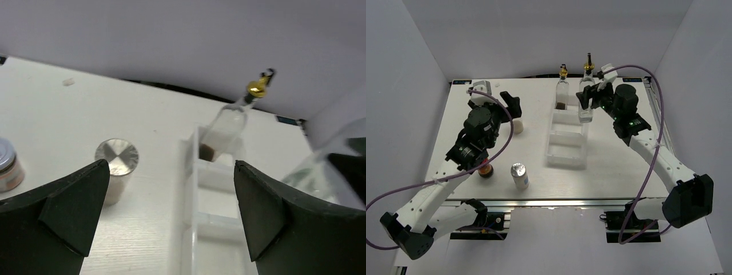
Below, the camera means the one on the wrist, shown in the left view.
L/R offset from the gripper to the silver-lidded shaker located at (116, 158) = left: 9.5 cm
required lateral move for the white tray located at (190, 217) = right
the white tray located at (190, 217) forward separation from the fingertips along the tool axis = 8.1 cm
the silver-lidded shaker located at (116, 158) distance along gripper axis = 12.1 cm
